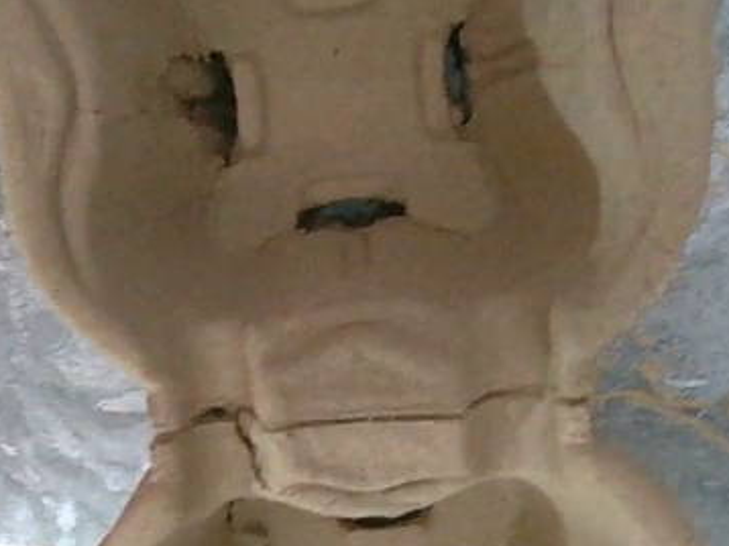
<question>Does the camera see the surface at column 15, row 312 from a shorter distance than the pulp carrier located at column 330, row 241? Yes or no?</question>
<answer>no</answer>
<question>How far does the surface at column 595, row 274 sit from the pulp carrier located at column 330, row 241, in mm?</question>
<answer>52 millimeters</answer>
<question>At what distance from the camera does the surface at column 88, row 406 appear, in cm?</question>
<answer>20.1 centimeters</answer>
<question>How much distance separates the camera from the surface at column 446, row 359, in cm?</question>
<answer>12.3 centimeters</answer>
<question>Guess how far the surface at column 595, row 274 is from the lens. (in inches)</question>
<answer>5.0 inches</answer>
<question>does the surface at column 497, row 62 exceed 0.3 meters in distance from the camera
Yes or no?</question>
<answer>no</answer>
